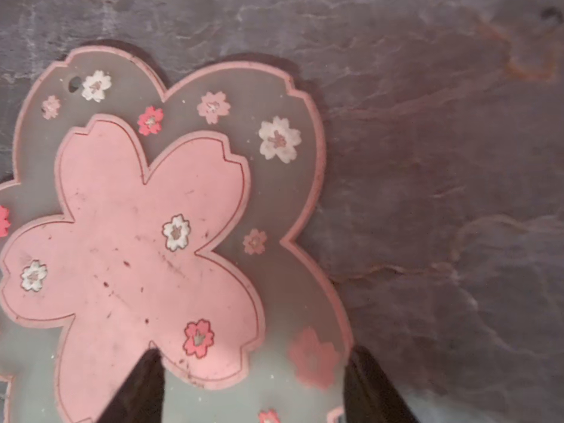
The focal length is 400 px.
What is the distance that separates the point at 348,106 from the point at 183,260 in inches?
2.88

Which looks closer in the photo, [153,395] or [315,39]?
[153,395]

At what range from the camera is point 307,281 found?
0.130 metres

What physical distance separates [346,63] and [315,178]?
0.125ft

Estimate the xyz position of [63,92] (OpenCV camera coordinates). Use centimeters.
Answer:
(-8.8, -4.4, 14.9)

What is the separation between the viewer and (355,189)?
0.131m

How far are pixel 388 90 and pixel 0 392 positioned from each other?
166 millimetres

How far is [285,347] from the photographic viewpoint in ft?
0.426

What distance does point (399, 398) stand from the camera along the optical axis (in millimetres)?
84

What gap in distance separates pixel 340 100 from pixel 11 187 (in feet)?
0.425

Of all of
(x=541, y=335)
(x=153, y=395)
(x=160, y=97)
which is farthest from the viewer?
(x=160, y=97)

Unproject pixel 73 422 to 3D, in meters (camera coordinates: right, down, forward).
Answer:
(-0.070, 0.064, 0.139)

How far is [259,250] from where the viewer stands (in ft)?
0.437

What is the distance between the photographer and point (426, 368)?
0.125m

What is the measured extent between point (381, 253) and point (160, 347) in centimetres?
7.6

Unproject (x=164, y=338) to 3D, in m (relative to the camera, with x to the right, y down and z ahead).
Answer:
(-0.039, 0.038, 0.136)

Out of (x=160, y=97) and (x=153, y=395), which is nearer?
(x=153, y=395)

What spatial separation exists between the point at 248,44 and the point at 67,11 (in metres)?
0.082

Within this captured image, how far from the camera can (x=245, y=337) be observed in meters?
0.132

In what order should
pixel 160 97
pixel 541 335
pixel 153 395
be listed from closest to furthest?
pixel 153 395 → pixel 541 335 → pixel 160 97

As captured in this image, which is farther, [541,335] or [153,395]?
[541,335]

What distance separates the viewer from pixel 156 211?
14.0cm

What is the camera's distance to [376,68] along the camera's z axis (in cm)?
13.2
